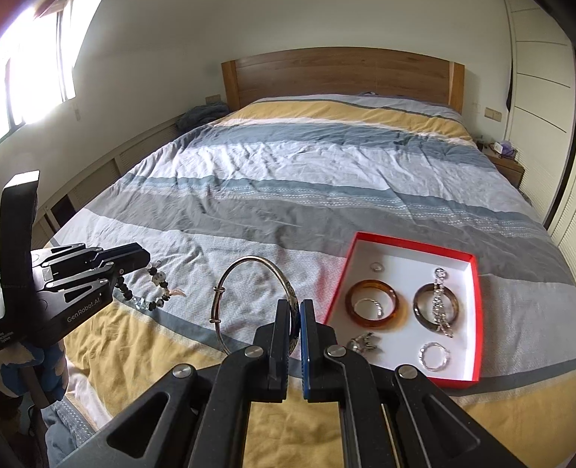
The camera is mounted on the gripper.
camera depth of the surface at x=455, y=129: 95.7 centimetres.
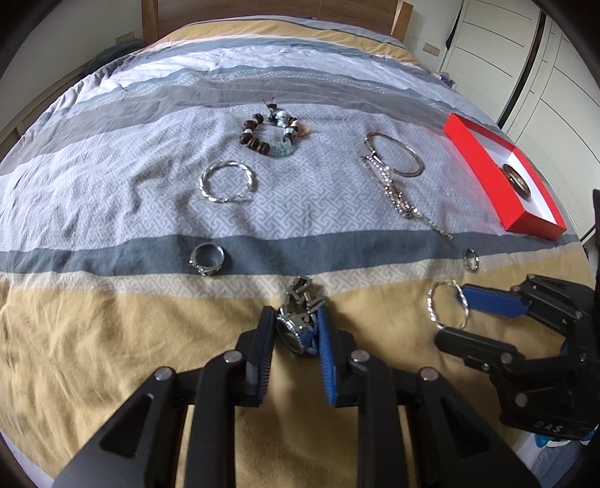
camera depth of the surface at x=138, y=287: 11.1 centimetres.
